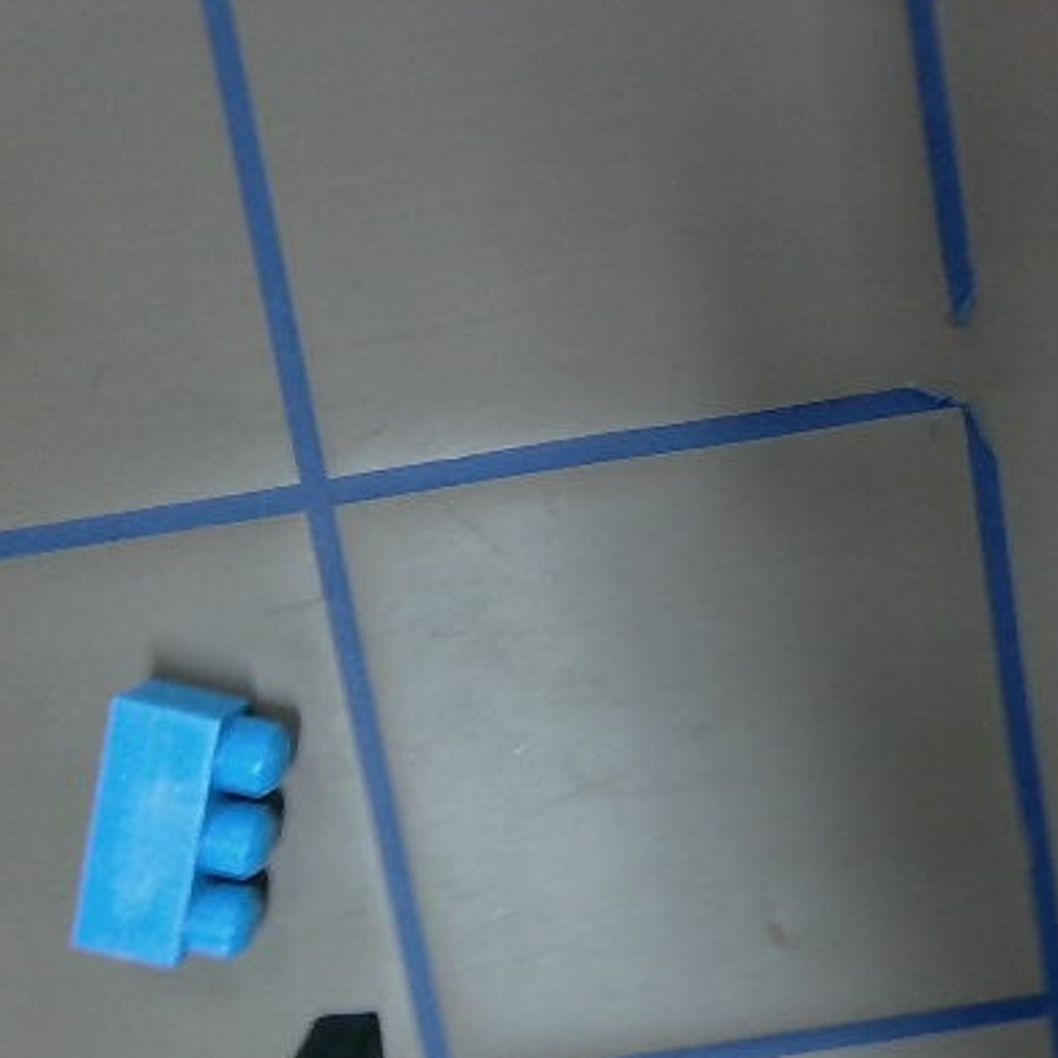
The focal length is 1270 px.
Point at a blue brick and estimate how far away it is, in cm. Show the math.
Pixel: (184, 835)
Opposite edges: (159, 963), (207, 691)
Size in pixels = sqrt((207 - 159)^2 + (963 - 691)^2) = 276 px
True size ≈ 9.8 cm
Depth = focal length * true size / size in pixels = 1270 * 9.8 / 276 = 45.1 cm
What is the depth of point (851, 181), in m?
0.449
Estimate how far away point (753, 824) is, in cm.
48.0
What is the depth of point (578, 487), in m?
0.463
